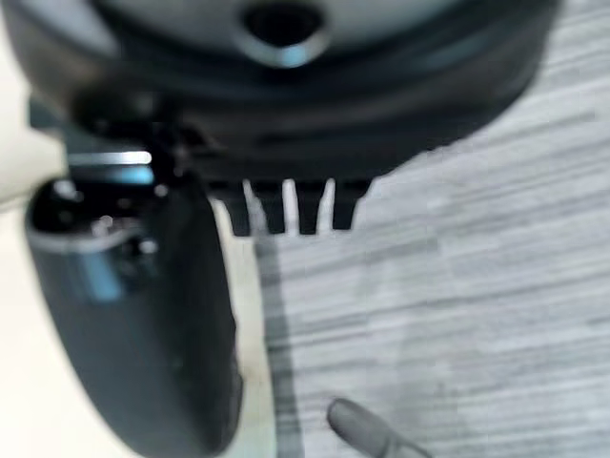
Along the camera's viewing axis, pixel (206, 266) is 8.1 cm out.
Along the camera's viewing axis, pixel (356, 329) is 62.3 cm out.
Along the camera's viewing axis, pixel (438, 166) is 67.8 cm out.
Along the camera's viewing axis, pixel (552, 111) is 65.1 cm out.
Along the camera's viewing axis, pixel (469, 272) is 60.8 cm out.
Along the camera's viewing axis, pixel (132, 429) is 8.4 cm out.
